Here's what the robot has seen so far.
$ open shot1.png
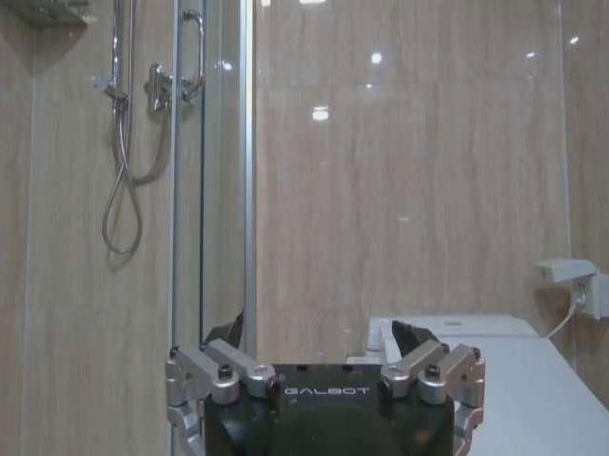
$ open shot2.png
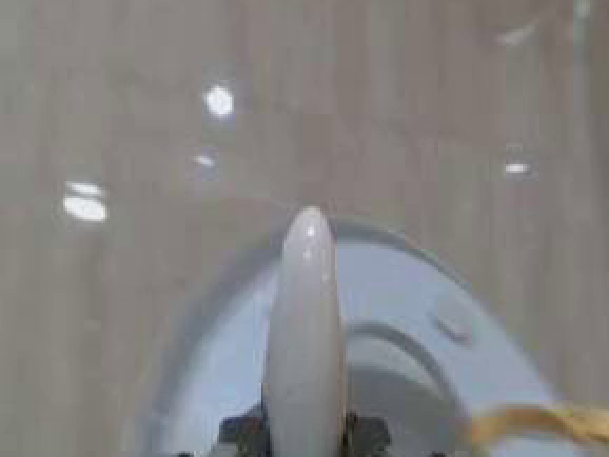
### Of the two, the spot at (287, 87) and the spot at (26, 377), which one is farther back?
The spot at (287, 87)

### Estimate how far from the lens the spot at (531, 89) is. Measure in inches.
40.9 in

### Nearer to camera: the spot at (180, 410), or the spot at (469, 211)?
The spot at (180, 410)

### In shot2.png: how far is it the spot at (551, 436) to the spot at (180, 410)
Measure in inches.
11.0 in

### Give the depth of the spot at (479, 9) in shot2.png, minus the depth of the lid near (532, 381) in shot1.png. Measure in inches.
17.9 in

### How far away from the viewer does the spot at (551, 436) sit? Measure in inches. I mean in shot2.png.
20.7 in

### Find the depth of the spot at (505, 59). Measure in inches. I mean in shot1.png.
40.2 in

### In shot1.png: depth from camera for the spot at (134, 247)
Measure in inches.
41.1 in

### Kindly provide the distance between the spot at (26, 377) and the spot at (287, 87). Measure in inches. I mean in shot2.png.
17.4 in

